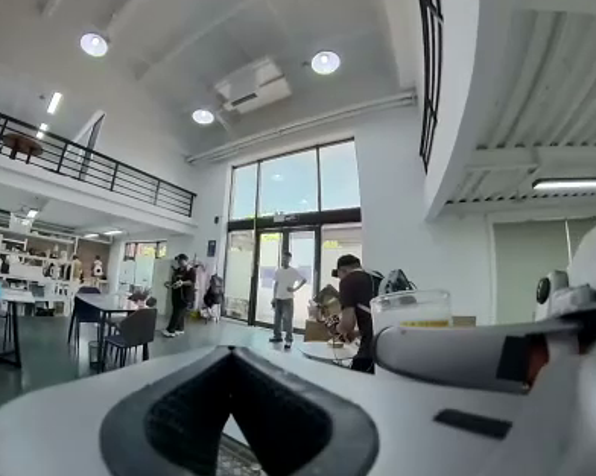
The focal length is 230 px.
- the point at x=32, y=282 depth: 2.2 metres
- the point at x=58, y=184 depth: 2.5 metres
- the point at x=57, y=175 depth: 2.5 metres
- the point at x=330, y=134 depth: 5.0 metres
